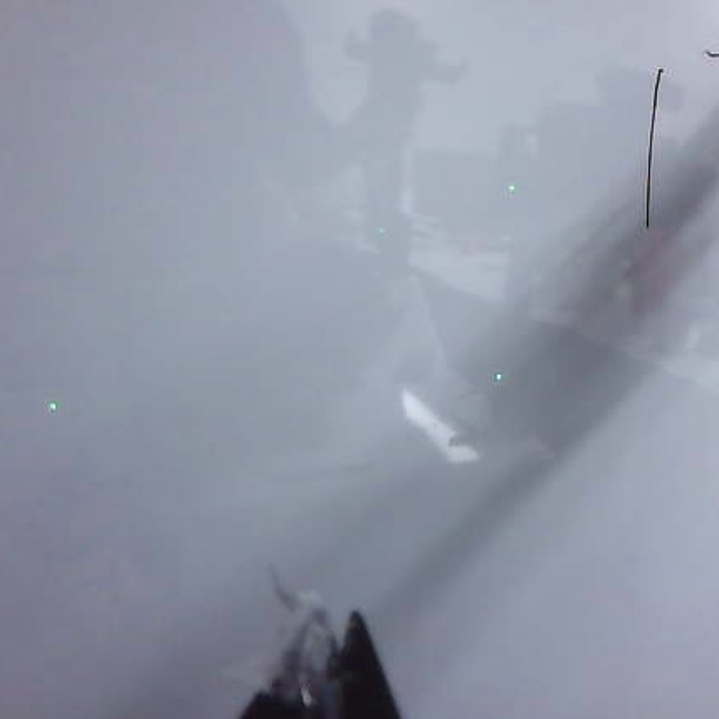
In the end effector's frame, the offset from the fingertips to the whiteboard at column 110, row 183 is 12.8 cm to the left, 2.8 cm down and 27.1 cm forward.
